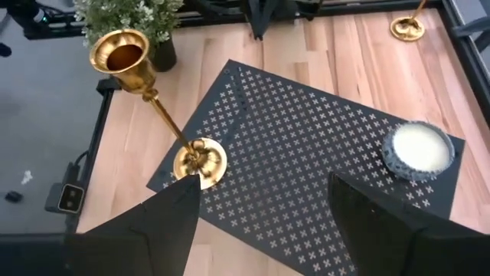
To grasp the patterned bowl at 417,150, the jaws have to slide right.
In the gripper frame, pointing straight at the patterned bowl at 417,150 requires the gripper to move down.
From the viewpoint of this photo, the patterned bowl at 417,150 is 0.255 m away.
